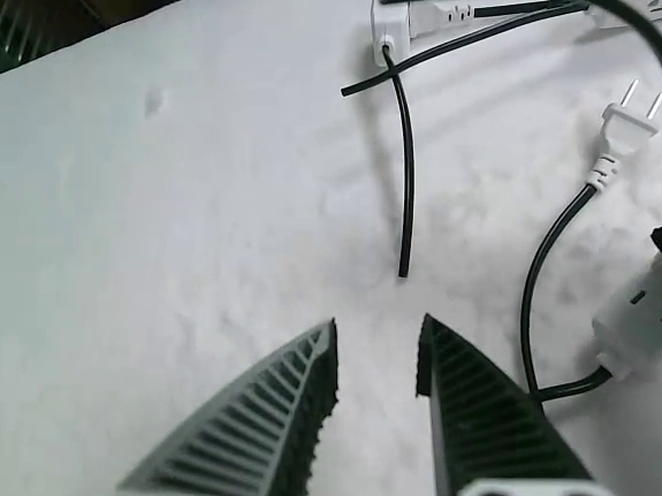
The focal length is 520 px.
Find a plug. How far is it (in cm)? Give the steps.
Location: (628, 129)
Endpoints: (602, 116), (638, 150)
Apparent size = √((638 − 602)² + (150 − 116)²) = 50 px
Physical size ≈ 2.1 cm
Distance from the camera = focal length × physical size ÷ apparent size = 520 × 2.1 ÷ 50 = 21.8 cm
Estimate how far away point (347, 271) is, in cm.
22.1
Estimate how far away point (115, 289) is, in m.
0.25
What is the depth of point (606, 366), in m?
0.17
